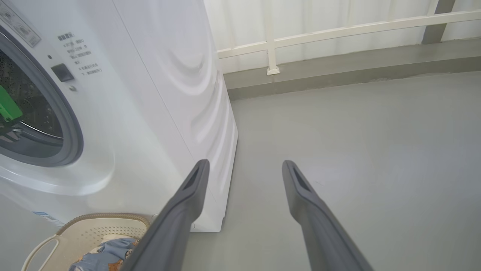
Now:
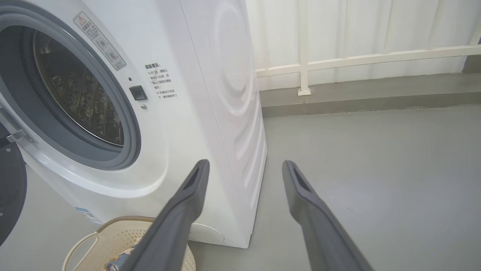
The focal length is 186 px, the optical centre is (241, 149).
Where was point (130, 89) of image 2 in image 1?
[53, 68]
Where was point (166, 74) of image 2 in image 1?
[83, 45]
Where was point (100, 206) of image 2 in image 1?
[57, 207]
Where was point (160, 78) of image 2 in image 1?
[78, 51]
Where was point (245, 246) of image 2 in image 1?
[218, 229]
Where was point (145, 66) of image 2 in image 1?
[59, 37]
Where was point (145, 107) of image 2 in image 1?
[74, 89]
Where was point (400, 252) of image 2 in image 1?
[365, 218]
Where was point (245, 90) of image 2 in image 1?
[201, 67]
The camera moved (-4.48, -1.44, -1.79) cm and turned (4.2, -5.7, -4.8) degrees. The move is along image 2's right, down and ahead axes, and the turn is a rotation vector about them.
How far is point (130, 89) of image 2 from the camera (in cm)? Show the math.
Same point in image 1: (53, 68)
Lens distortion: too large to triangulate
Estimated depth ≈ 28.2 cm
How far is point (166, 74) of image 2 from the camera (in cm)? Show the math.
Same point in image 1: (83, 45)
Lens distortion: too large to triangulate
Estimated depth ≈ 23.6 cm
